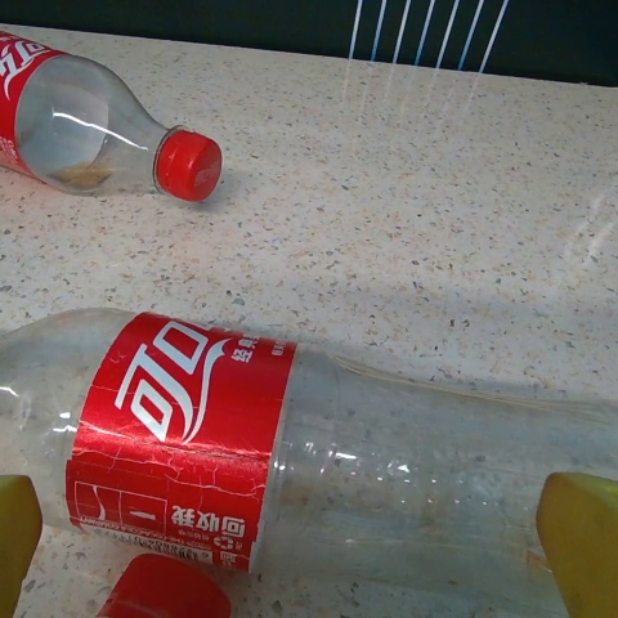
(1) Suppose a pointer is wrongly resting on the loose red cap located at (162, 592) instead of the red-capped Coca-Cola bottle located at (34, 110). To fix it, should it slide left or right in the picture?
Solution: Left.
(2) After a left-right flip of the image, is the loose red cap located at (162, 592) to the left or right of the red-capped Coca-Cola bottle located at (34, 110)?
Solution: Left.
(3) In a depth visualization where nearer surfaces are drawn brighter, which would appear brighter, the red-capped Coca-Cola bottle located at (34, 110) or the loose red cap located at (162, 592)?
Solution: The loose red cap.
